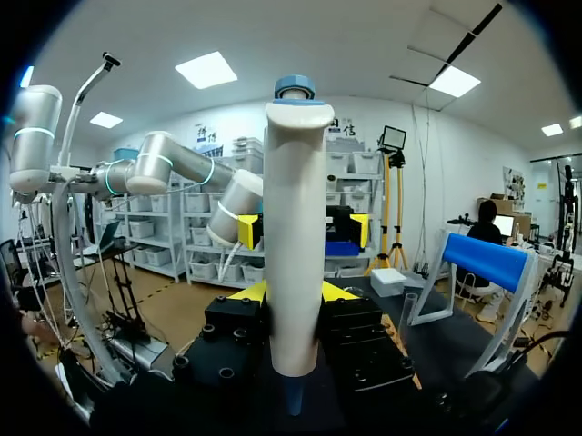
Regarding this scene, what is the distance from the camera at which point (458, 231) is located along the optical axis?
1.673m

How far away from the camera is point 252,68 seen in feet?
5.678

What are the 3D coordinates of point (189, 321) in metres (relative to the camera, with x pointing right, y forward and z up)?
(-0.990, 1.393, -1.027)

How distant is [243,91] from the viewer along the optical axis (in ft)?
7.313

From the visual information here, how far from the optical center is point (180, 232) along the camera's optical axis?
255.7 centimetres

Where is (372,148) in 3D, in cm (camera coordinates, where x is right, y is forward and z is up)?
(104.7, 234.7, 86.0)

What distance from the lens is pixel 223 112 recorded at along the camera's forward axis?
8.297ft

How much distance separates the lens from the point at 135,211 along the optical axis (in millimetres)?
2245

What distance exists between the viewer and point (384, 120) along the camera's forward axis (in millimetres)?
2305

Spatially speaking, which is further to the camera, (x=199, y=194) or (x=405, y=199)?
(x=405, y=199)

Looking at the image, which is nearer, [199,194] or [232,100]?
[199,194]

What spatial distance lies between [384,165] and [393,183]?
661mm

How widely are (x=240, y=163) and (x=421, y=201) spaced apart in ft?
8.023

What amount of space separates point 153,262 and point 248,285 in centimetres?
166.9

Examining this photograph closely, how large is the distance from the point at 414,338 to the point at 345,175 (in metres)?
1.729

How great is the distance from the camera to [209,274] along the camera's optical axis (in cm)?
209.7

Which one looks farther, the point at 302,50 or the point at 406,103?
the point at 406,103

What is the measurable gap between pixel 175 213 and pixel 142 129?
86.78 inches

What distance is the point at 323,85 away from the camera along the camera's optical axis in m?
2.140

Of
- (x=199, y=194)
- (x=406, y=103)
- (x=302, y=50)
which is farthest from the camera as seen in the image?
(x=406, y=103)

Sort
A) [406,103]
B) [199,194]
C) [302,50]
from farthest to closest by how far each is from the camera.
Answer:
1. [406,103]
2. [199,194]
3. [302,50]

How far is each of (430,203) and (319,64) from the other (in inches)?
93.72

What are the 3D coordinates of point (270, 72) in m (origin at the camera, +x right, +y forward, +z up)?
(-0.291, 1.840, 1.675)
